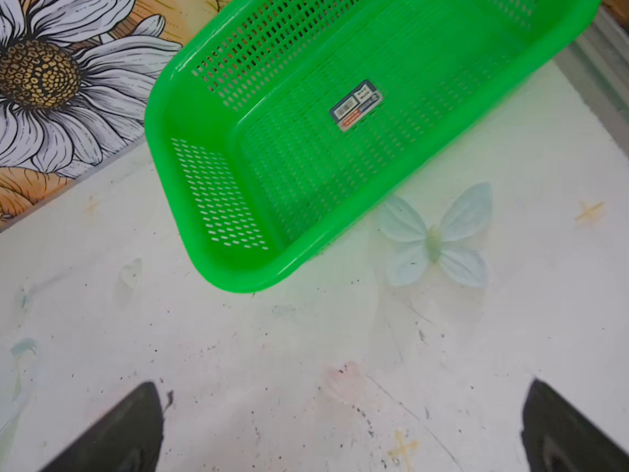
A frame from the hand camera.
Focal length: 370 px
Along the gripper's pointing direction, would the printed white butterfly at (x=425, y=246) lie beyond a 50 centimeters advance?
Nope
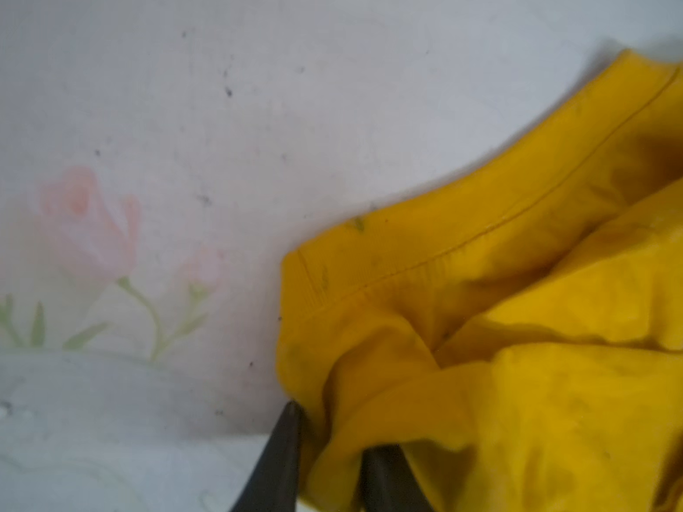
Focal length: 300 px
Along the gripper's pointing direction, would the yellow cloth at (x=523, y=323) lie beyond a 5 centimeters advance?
Nope
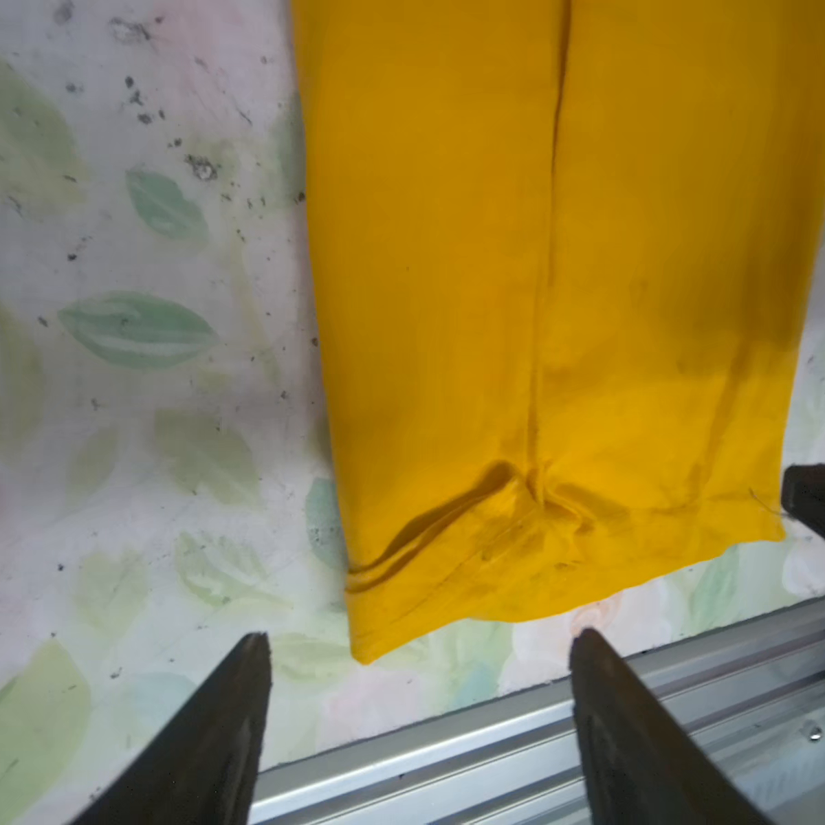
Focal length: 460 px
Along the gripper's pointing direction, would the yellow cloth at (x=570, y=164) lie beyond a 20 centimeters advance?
Nope
